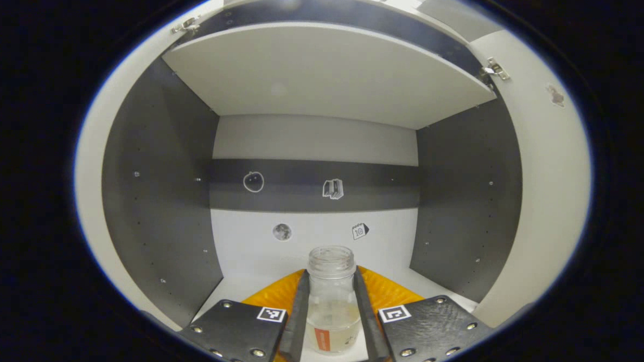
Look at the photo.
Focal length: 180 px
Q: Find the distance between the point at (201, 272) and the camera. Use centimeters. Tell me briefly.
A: Somewhere near 22.3 cm.
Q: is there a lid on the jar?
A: no, the jar's top is open.
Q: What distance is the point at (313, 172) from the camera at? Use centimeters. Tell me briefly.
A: About 35.2 cm.
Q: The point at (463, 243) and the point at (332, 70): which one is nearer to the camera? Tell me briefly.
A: That's the point at (332, 70).
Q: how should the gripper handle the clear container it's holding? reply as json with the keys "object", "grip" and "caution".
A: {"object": "clear open-topped jar", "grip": "hold it by the sides with gentle, steady pressure", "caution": "keep it upright since it has no lid, and don't squeeze hard or drop it in case it's glass"}
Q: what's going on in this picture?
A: a gripper with black and orange fingers is holding a clear, open-topped jar in front of an otherwise empty-looking white and dark grey cabinet with a few small stickers on its back.
